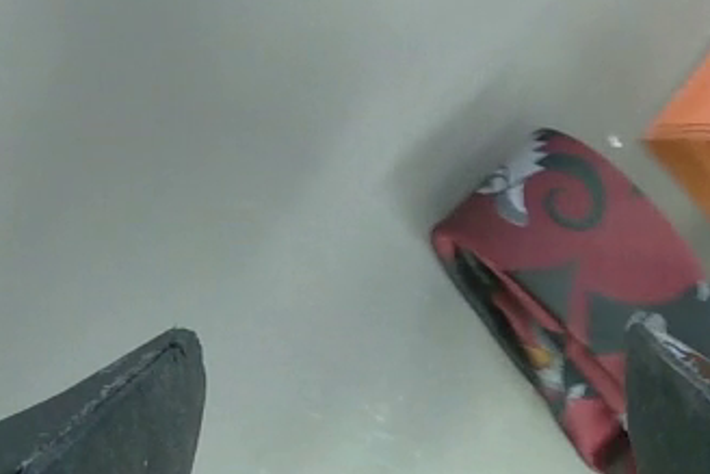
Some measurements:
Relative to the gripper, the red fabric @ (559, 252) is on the right.
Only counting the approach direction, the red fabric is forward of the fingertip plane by five centimetres.
